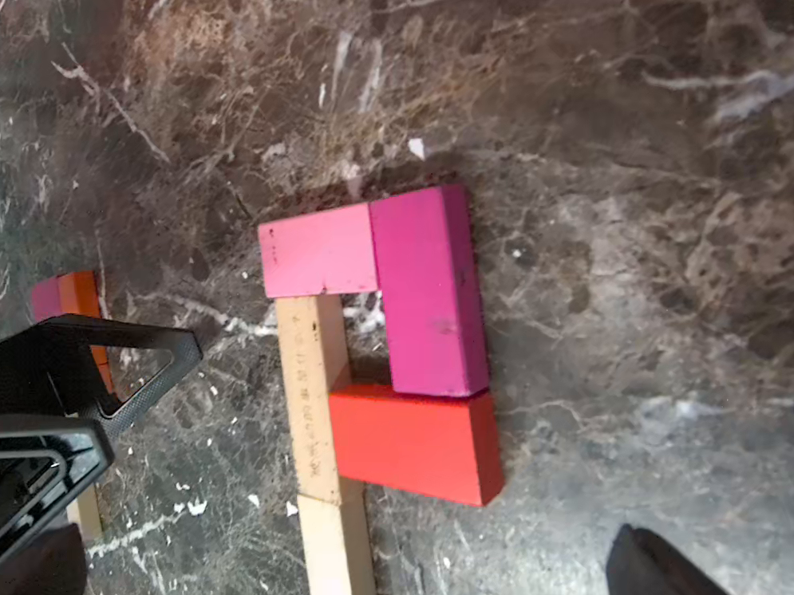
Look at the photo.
Prompt: Right or left: which way to slide the gripper toward the magenta block at (x=47, y=293)?
Response: Left.

Prompt: Right or left: which way to slide the gripper toward the pink block at (x=424, y=257)?
Response: Right.

Prompt: Right or left: which way to slide the gripper toward the red block at (x=414, y=443)?
Response: Right.

Prompt: how far ahead along the gripper direction is the pink block at (x=424, y=257)
Roughly is fine.
Response: 9 cm.

